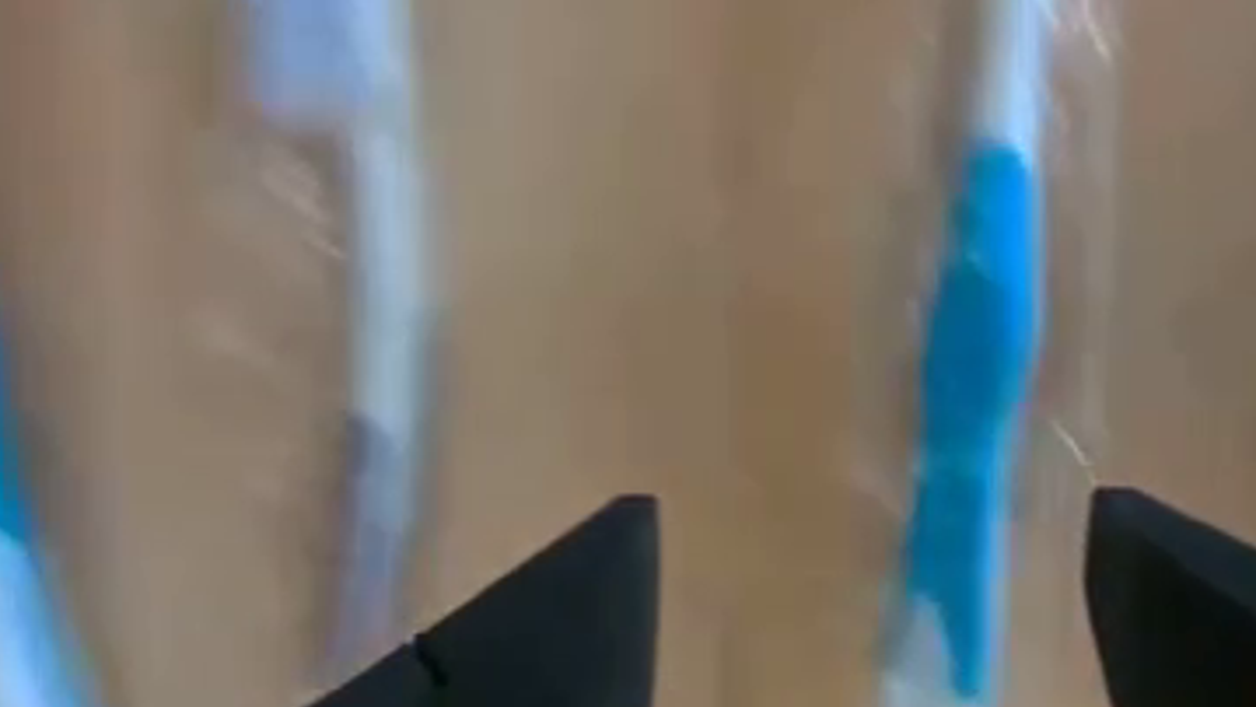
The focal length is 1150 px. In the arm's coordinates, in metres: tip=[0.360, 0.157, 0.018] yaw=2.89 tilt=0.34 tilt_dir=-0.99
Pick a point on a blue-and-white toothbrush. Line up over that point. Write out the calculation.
Blue-and-white toothbrush: pixel (970, 404)
Spot straight below the gripper: (933, 489)
Offset right in the picture ≈ 0.005 m
Offset up in the picture ≈ 0.010 m
Picture right, in the arm's axes = (cos(yaw), sin(yaw)) = (cos(2.89), sin(2.89)) = (-0.969, 0.249)
Picture up, in the arm's axes = (-sin(yaw), cos(yaw)) = (-0.249, -0.969)
Move = offset right * picture right + offset up * picture up = 0.005 * (-0.969, 0.249) + 0.010 * (-0.249, -0.969) = (-0.007, -0.008) m
Goal = tip + move = (0.360, 0.157) + (-0.007, -0.008) = (0.353, 0.149) m
Length of the move = sqrt((-0.007)^2 + (-0.008)^2) = 0.011 m
Lined up before the move (within 0.02 m)? 0.011 < 0.02, so yes
